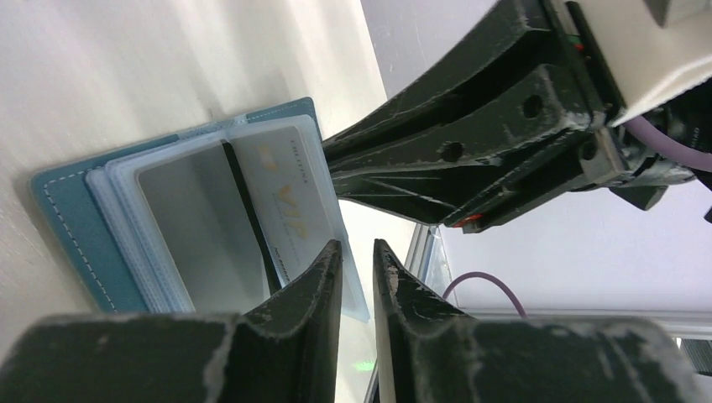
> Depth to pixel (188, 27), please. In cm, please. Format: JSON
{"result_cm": 17}
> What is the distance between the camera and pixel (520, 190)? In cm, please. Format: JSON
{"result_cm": 16}
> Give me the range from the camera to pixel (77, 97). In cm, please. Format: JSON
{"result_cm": 12}
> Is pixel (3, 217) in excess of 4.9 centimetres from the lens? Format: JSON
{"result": true}
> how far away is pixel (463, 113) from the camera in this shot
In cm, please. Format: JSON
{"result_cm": 16}
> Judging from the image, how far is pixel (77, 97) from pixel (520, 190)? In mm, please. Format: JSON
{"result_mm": 173}
